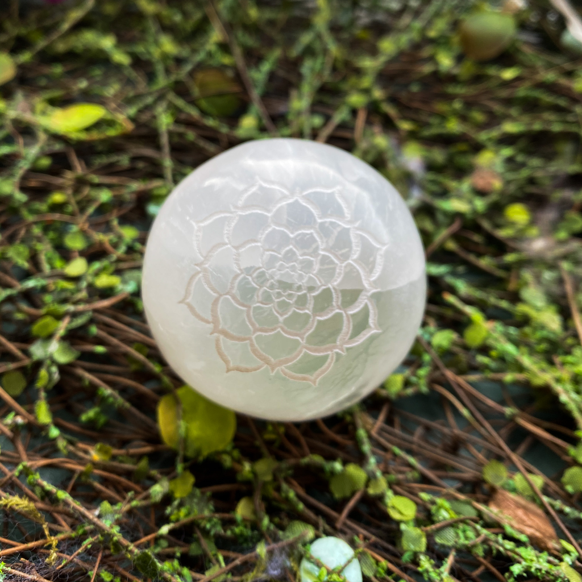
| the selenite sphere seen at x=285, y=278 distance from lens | 6in |
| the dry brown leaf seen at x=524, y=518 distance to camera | 6in |
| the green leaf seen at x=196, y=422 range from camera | 6in |
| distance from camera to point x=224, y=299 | 6in |
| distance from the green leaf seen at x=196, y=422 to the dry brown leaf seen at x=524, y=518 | 3in |
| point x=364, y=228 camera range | 6in |
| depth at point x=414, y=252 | 6in |
